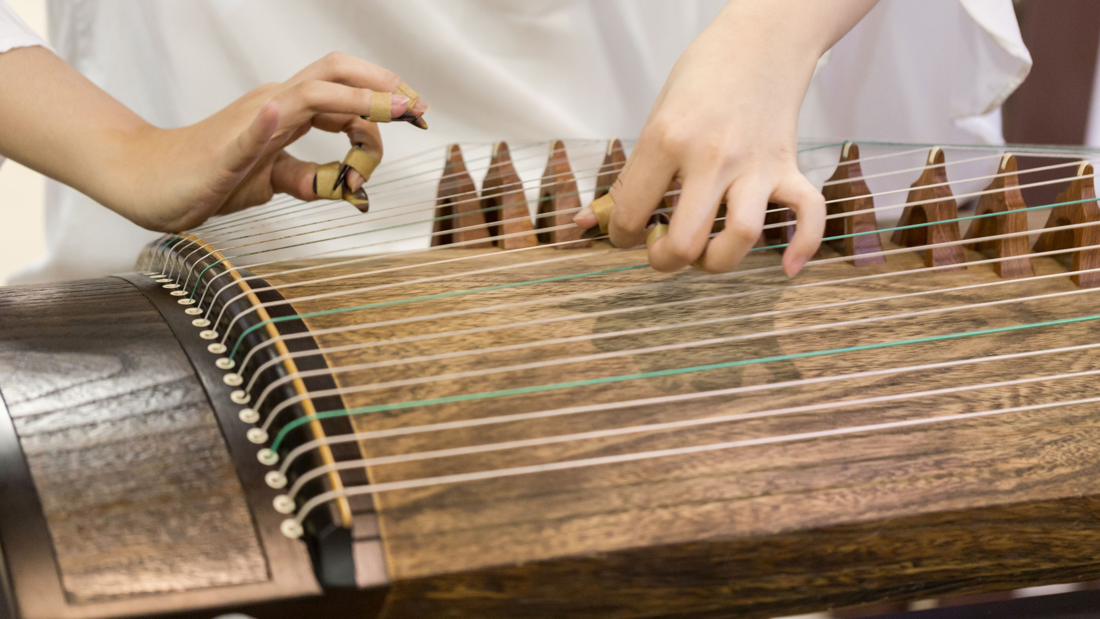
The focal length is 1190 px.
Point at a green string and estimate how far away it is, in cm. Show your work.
Pixel: (439, 295)
Endpoints: (234, 341), (644, 264)
Span in pixels = √((644 − 234)² + (341 − 264)²) = 417 px
Real span ≈ 25.0 cm
Depth = focal length × real span / span in pixels = 1190 × 25.0 / 417 = 71.3 cm
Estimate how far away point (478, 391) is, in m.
0.608
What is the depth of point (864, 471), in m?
0.580
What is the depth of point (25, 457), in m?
0.553
